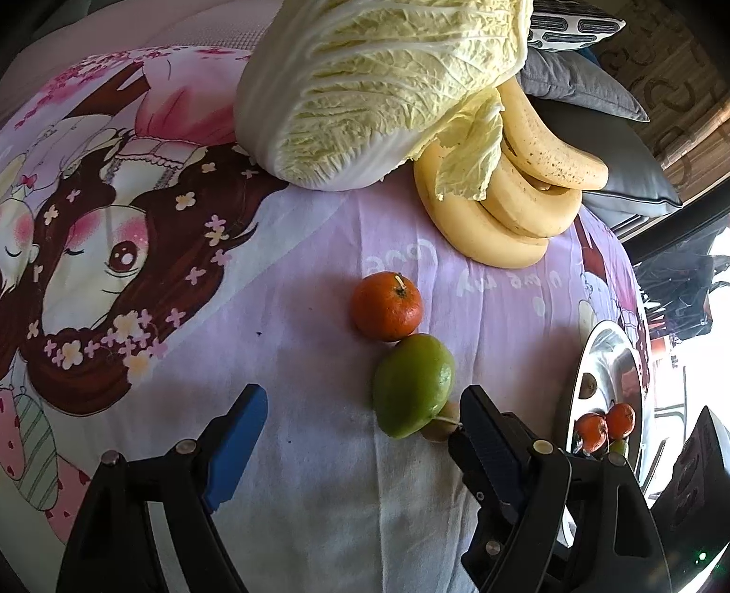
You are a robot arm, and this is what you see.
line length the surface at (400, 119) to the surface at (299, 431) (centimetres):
14.9
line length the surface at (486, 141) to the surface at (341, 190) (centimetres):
9.5
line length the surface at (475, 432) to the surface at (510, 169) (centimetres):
15.9
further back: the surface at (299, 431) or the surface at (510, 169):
surface at (510, 169)
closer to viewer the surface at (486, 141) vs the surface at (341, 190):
surface at (486, 141)
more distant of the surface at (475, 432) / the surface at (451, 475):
surface at (451, 475)
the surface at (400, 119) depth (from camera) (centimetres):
10.2
